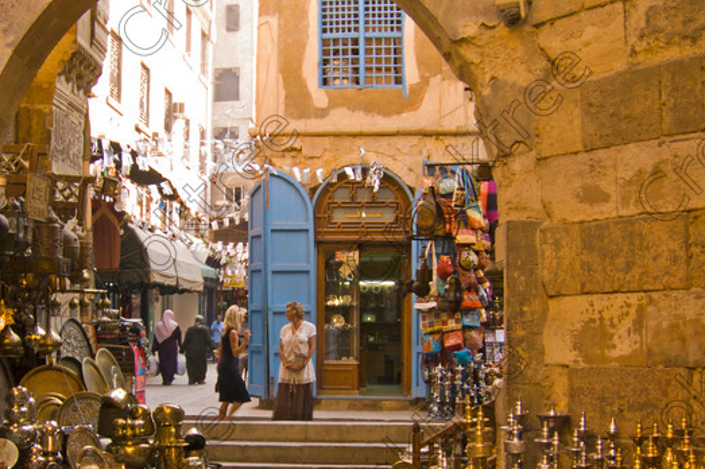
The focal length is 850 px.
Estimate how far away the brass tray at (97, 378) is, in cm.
842.2
